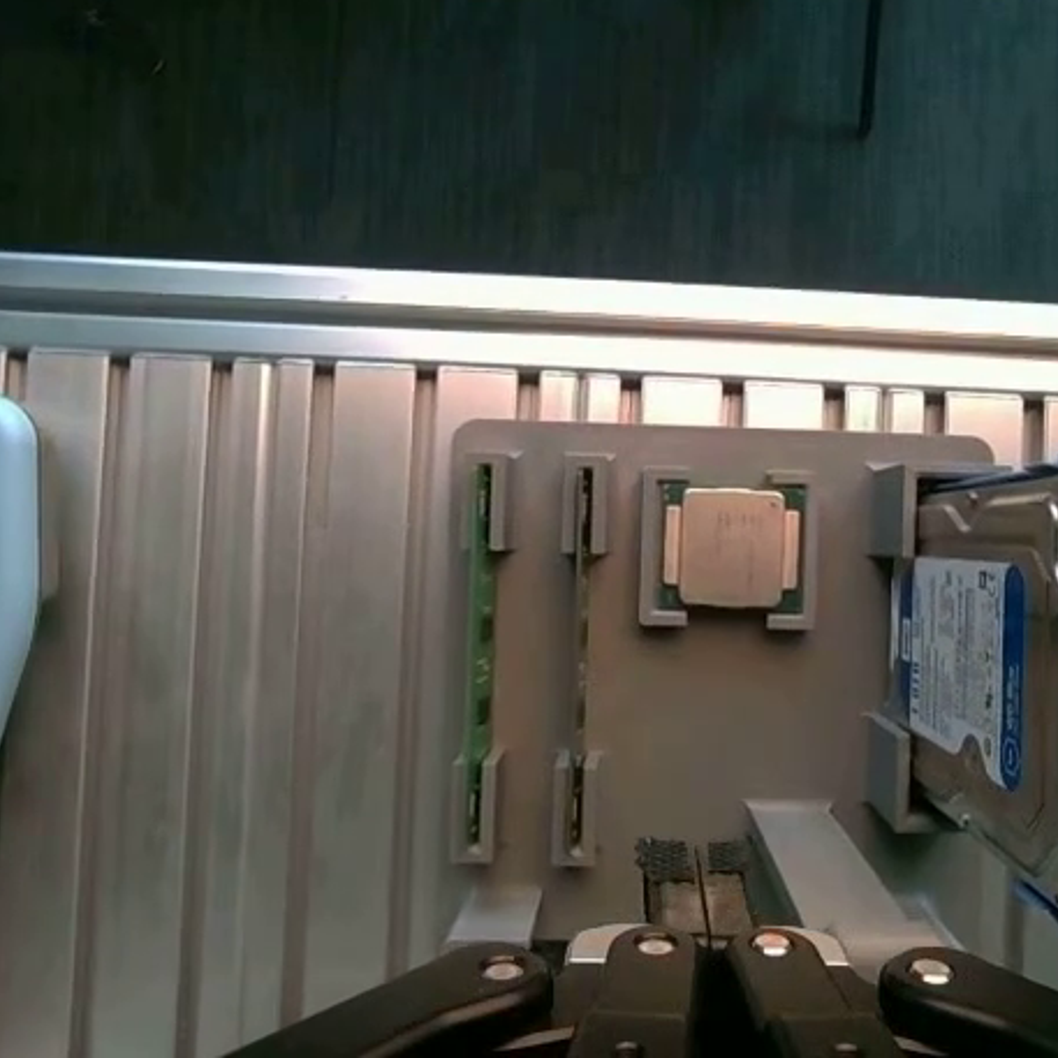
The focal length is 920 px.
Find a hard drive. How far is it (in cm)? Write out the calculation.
Pixel: (1047, 605)
Opposite edges: (1030, 888), (1057, 470)
Apparent span = √((1057 − 1030)² + (888 − 470)²) = 419 px
Real span ≈ 10.3 cm
Depth = focal length × real span / apparent span = 920 × 10.3 / 419 = 22.6 cm
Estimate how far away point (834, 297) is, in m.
0.361
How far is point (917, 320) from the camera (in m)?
0.361
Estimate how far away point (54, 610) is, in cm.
34.8
